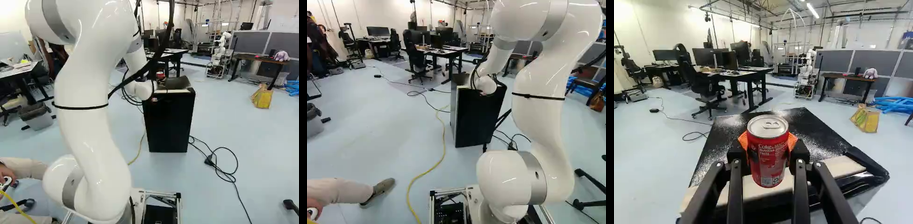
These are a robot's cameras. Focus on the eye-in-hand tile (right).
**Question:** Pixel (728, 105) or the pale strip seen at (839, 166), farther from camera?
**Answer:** pixel (728, 105)

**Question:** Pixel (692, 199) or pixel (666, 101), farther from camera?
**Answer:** pixel (666, 101)

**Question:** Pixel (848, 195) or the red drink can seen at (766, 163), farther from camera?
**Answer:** pixel (848, 195)

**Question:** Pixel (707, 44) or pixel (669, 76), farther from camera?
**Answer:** pixel (669, 76)

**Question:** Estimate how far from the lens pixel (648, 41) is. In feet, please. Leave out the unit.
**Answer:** 12.5

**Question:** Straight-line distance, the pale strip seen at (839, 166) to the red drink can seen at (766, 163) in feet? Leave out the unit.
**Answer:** 0.8

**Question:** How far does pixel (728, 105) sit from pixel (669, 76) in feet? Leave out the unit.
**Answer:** 11.7

